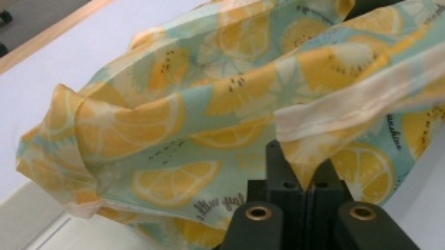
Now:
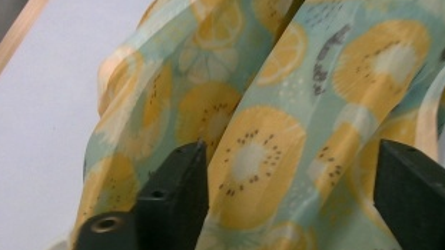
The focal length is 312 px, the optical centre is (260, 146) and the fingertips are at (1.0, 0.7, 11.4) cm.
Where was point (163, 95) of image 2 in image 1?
[176, 72]
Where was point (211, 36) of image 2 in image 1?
[235, 47]
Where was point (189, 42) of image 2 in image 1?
[210, 40]
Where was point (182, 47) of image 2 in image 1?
[201, 41]
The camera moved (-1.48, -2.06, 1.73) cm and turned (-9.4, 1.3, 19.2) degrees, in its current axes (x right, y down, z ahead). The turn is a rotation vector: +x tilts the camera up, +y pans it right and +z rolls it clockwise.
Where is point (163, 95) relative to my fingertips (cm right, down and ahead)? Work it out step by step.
Same point in image 1: (176, 72)
Lens distortion: small
With the camera's turn undone = (176, 72) rotated by (9.4, -1.3, -19.2) degrees = (135, 51)
Shift in y = 51 − 95 = -44 px
Pixels from centre = 51 − 146 = -95 px
Depth = (focal length × move down − pixels from centre × move ahead) ÷ shift = (312 × (-2.06) − (-95) × 1.73) ÷ (-44) = (-642.72 − (-164.35)) ÷ (-44) = -478.37 ÷ (-44) = 10.9 cm
Right of the camera = (x − centre x) × depth ÷ focal length = (163 − 260) × 10.9 ÷ 312 = -3.4 cm
Down from the camera = (y − centre y) × depth ÷ focal length = (95 − 146) × 10.9 ÷ 312 = -1.8 cm
From the fingertips = (right, down, depth) − fingertips = (-3.4, -1.8, 10.9) − (1.0, 0.7, 11.4) = (-4.4, -2.5, -0.5) cm
Is that point where the fingertips would close? no
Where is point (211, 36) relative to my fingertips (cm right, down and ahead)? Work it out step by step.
Same point in image 1: (235, 47)
Lens distortion: small
With the camera's turn undone = (235, 47) rotated by (9.4, -1.3, -19.2) degrees = (184, 4)
Shift in y = 4 − 36 = -32 px
Pixels from centre = 4 − 146 = -142 px
Depth = (focal length × move down − pixels from centre × move ahead) ÷ shift = (312 × (-2.06) − (-142) × 1.73) ÷ (-32) = (-642.72 − (-245.66)) ÷ (-32) = -397.06 ÷ (-32) = 12.4 cm
Right of the camera = (x − centre x) × depth ÷ focal length = (211 − 260) × 12.4 ÷ 312 = -1.9 cm
Down from the camera = (y − centre y) × depth ÷ focal length = (36 − 146) × 12.4 ÷ 312 = -4.4 cm
From the fingertips = (right, down, depth) − fingertips = (-1.9, -4.4, 12.4) − (1.0, 0.7, 11.4) = (-2.9, -5.1, 1.0) cm
Is that point where the fingertips would close? no
